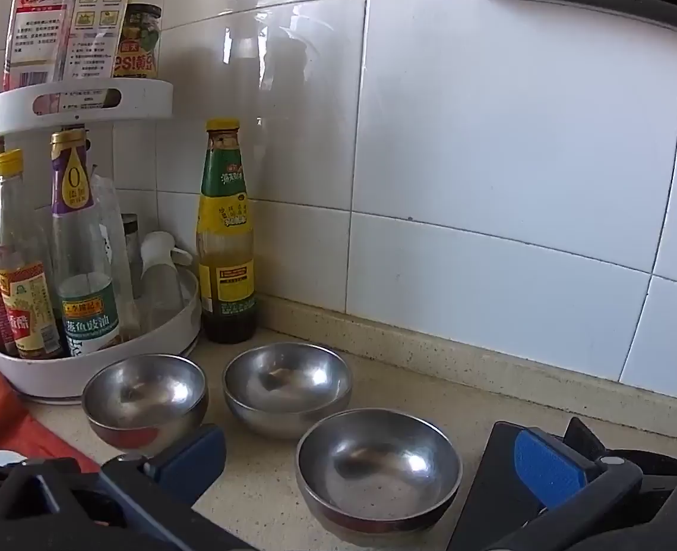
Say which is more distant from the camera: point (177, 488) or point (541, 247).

point (541, 247)

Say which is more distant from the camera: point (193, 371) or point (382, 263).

point (382, 263)

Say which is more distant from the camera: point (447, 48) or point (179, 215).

point (179, 215)

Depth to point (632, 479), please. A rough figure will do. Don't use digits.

seven centimetres

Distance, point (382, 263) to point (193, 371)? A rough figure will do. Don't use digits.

twenty-two centimetres

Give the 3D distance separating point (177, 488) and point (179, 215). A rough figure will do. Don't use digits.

fifty-six centimetres

